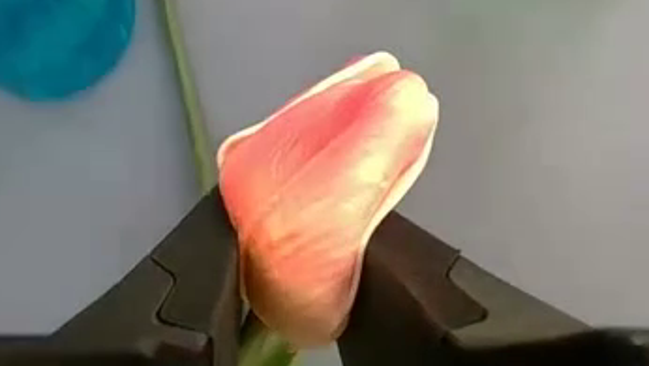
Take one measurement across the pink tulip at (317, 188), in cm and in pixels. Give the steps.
Actual span: about 2.8 cm
Edges: (225, 142), (382, 220)
Apparent span = sqrt((382 - 225)^2 + (220 - 142)^2) = 175 px
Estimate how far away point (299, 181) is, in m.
0.088
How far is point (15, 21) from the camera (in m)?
0.148
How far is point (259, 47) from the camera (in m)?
0.205
